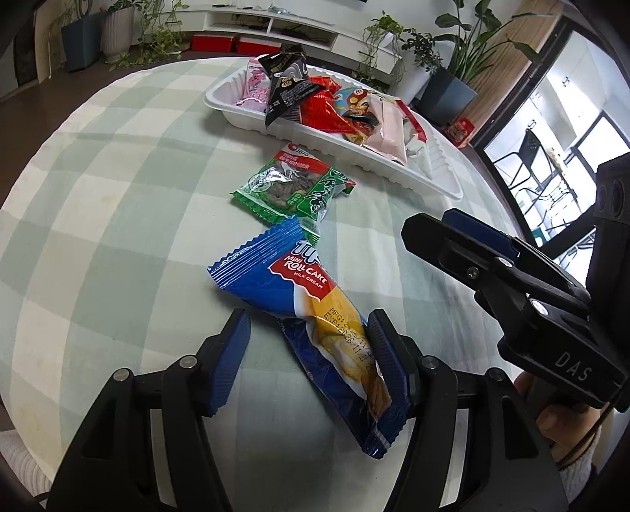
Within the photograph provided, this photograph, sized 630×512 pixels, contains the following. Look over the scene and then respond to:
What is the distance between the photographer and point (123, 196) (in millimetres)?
132

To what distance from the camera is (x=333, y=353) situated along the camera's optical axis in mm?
104

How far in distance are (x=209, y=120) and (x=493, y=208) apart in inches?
17.13

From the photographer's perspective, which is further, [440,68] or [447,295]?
[440,68]

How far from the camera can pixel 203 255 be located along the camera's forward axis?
135 millimetres

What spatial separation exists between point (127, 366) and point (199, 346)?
0.044 meters

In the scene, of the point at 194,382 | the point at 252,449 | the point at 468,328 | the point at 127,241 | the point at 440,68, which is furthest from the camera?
the point at 440,68

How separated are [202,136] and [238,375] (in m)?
0.187

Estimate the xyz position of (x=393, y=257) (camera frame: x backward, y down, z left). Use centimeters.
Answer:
(-18.3, 0.5, -6.8)

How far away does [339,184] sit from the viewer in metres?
0.183

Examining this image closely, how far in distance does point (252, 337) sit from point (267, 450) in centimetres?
6.4

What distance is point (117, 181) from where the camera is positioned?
135mm

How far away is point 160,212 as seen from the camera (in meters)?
0.138

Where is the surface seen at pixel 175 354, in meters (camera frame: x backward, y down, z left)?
(-0.104, 0.053, 0.068)

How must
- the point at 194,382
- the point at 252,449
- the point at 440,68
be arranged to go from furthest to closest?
the point at 440,68 > the point at 252,449 > the point at 194,382

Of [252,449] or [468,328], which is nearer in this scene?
[252,449]

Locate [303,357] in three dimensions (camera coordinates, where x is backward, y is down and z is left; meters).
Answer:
(-0.113, 0.052, 0.002)

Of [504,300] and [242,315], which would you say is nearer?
[504,300]

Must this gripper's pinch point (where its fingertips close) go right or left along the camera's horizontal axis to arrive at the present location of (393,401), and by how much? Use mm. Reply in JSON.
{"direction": "right", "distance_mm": 30}

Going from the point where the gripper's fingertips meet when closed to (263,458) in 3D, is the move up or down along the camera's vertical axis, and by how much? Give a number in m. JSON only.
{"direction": "down", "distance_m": 0.072}

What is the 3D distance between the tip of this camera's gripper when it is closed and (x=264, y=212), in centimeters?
7.1

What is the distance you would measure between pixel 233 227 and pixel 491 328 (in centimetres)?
25.6

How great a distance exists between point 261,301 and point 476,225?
0.477 feet

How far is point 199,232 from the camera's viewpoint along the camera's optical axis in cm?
14.1

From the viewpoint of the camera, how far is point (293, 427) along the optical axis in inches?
4.08

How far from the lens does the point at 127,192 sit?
135 mm

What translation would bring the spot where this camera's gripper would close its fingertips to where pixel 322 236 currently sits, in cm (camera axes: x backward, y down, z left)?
(-3.9, -4.5, -1.1)
